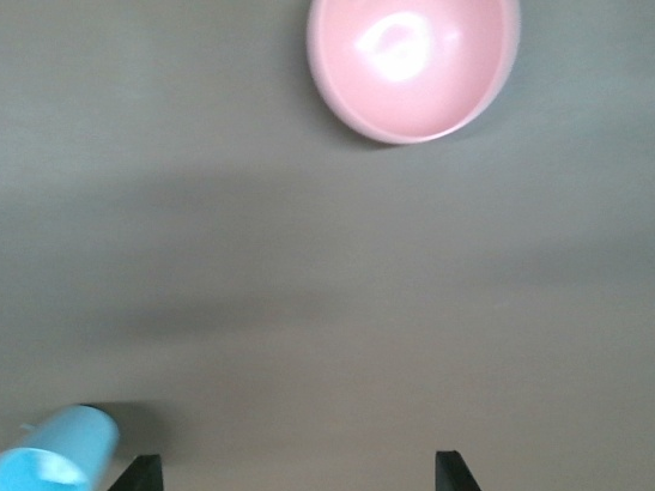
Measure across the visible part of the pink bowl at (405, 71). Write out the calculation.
Real size ~ 13.4 cm
Edges: (311, 71), (508, 71)
Size in pixels = 508 - 311 = 197 px
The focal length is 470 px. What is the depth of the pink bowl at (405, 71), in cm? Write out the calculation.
Distance from the camera = focal length * real size / size in pixels = 470 * 13.4 / 197 = 32.0 cm
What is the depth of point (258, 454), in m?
0.467
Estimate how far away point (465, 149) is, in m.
0.377
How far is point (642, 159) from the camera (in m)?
0.380
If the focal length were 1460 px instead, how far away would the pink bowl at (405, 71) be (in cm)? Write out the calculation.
Distance from the camera = focal length * real size / size in pixels = 1460 * 13.4 / 197 = 99.3 cm
